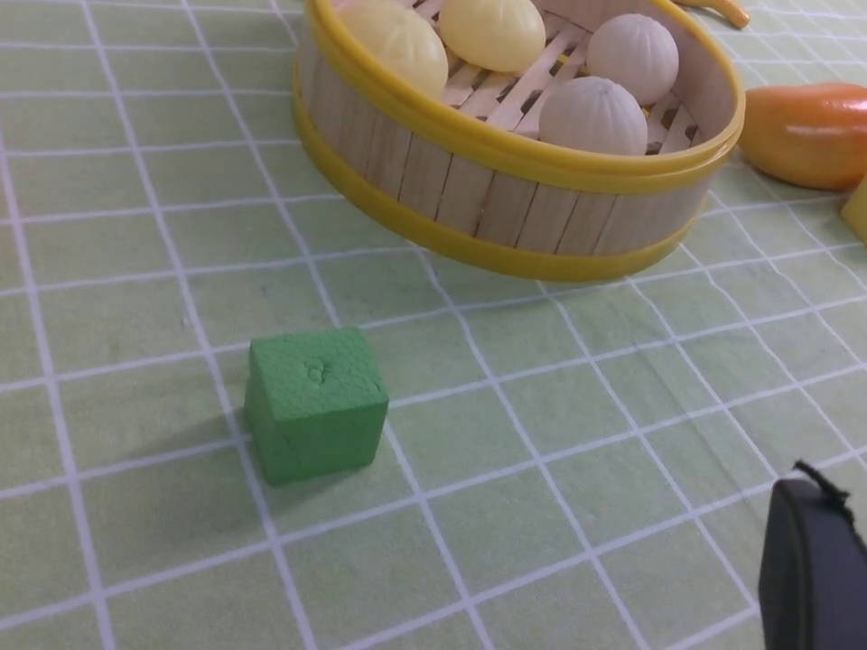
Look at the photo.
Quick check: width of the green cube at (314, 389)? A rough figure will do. My estimate is 5 cm.
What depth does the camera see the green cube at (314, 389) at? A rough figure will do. 25 cm.
